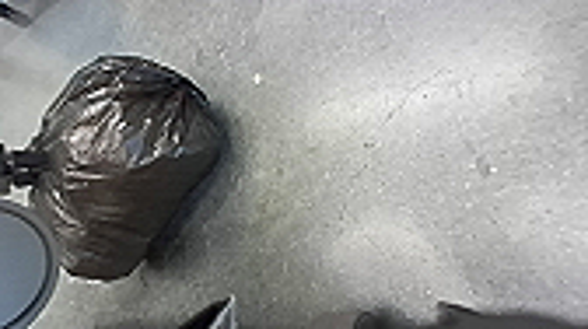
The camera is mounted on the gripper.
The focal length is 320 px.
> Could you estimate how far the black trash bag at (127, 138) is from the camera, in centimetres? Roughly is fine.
Somewhere near 42 centimetres.
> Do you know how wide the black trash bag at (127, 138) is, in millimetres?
That'd be about 226 millimetres.
